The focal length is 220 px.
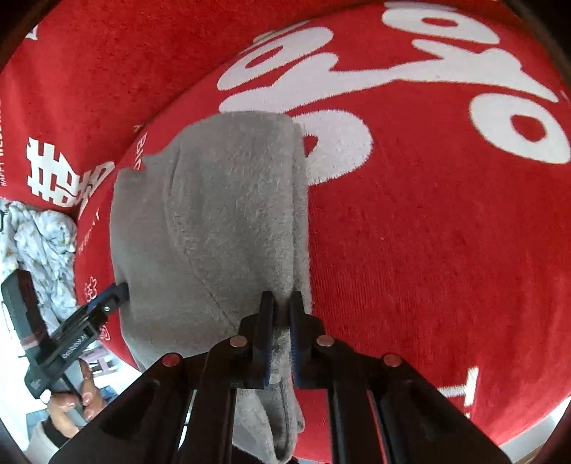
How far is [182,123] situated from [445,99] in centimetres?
28.2

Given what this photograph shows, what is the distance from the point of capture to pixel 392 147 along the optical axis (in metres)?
0.118

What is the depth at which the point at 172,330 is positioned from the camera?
14.7cm

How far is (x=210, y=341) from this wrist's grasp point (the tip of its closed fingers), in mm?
57

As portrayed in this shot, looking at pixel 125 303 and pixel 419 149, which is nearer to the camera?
pixel 419 149

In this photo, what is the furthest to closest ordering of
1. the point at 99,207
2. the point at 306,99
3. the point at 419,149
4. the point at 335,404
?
the point at 99,207 → the point at 306,99 → the point at 419,149 → the point at 335,404

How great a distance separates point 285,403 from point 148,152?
1.173ft

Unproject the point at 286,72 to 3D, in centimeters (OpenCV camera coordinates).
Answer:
(0.5, -15.9, 16.0)

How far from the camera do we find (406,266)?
11.3 centimetres

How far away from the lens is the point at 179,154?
0.159 metres

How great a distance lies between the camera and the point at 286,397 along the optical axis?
12.5 centimetres

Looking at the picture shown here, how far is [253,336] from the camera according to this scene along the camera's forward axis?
84 mm

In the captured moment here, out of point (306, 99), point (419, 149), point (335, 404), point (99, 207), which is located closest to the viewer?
point (335, 404)

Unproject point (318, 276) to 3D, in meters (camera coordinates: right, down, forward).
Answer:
(0.023, 0.020, 0.138)

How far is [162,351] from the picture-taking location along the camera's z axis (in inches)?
5.94

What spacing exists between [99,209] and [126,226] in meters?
0.346

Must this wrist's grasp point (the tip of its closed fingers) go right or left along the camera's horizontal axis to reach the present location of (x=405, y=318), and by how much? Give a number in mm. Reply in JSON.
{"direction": "right", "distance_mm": 71}

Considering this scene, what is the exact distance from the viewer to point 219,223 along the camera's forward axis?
13.7 cm

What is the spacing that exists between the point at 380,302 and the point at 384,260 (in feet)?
0.083

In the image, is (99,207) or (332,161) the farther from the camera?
(99,207)

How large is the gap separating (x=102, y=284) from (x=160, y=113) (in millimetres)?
352

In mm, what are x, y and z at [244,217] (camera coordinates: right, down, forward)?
(-22, -16, 130)

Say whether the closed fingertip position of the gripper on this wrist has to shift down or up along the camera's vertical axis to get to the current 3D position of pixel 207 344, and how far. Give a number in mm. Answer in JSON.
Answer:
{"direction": "down", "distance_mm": 30}

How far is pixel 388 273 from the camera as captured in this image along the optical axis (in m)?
0.118

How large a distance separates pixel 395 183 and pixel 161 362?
14.7 centimetres

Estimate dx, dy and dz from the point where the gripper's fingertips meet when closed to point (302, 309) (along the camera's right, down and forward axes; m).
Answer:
(0.009, -0.005, -0.026)
